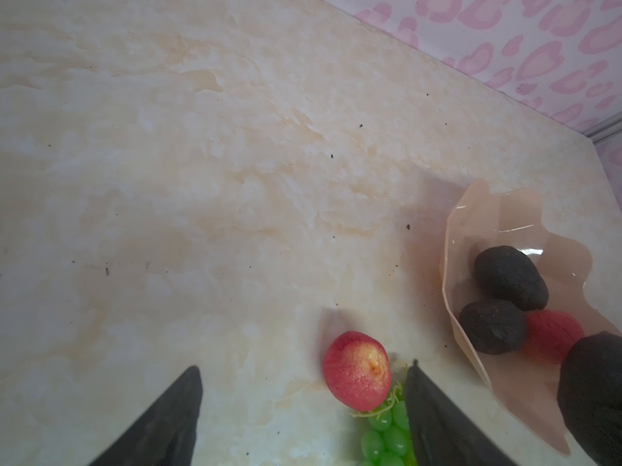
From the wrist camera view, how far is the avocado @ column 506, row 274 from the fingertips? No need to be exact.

11 in

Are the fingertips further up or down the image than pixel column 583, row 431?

up

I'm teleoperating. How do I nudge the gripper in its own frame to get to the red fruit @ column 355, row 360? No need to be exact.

right 2 in, then down 3 in, then forward 3 in

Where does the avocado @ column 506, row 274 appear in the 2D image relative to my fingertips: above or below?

above

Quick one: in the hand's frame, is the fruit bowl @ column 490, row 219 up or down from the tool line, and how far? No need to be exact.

down 2 in

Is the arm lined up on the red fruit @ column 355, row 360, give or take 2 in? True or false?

false

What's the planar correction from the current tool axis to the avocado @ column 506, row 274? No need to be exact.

right 9 in, then down 3 in

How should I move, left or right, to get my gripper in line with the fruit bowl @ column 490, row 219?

right

